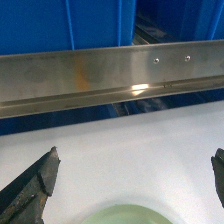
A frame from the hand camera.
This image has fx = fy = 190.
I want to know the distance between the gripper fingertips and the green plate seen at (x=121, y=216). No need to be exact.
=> 21 cm.
